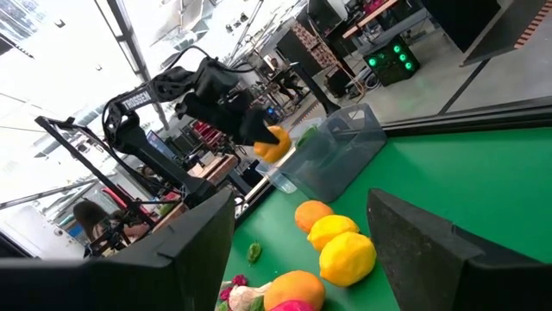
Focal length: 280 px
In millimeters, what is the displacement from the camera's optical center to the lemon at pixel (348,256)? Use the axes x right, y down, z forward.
[82, 113, 312]
